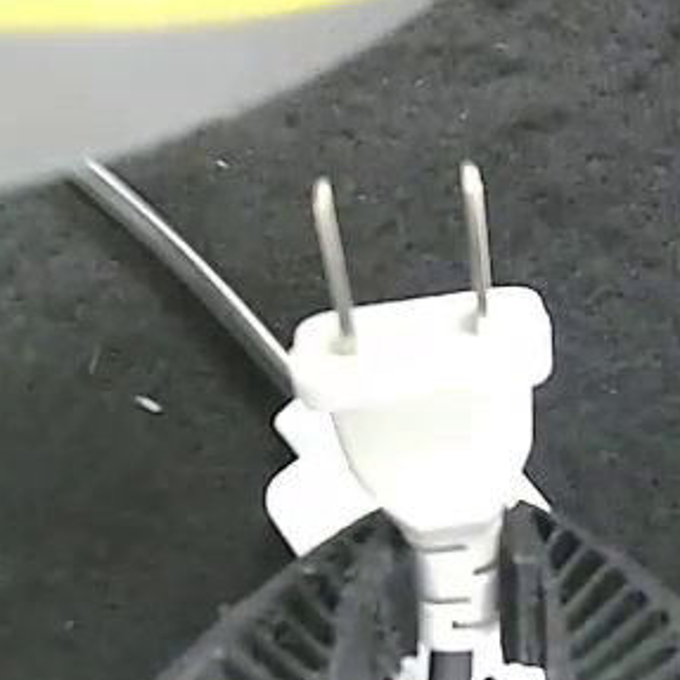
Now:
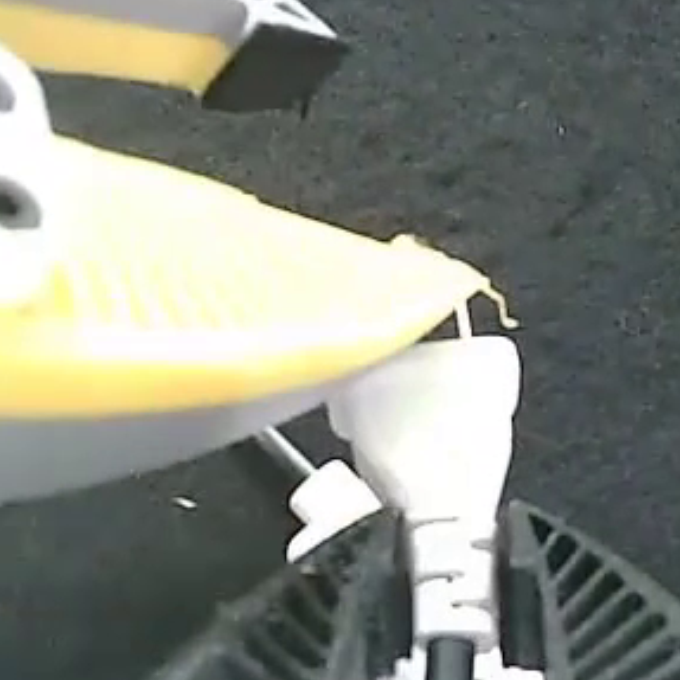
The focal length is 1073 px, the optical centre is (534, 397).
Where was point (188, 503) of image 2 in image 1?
[152, 405]
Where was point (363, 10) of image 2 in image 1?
out of view
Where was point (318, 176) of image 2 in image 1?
out of view
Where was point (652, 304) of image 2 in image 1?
out of view
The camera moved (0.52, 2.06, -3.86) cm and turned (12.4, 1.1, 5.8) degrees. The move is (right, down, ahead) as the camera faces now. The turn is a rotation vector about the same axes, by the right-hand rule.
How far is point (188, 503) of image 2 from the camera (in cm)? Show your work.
Same point in image 1: (152, 405)
Lens distortion: small
With the camera's turn undone = (152, 405) rotated by (-12.4, -1.1, -5.8) degrees = (132, 684)
Disparity in y = 684 - 503 = 181 px
Pixels from centre = 684 - 397 = 287 px
Depth = (focal length · move down - pixels from centre · move ahead) / disparity = (1073 · 2.06 - 287 · (-3.86)) / 181 = (2210.38 - (-1107.82)) / 181 = 3318.2 / 181 = 18.3 cm
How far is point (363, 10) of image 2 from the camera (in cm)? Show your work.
Same point in image 1: out of view, so can't triangulate
Depth ≈ 22.9 cm
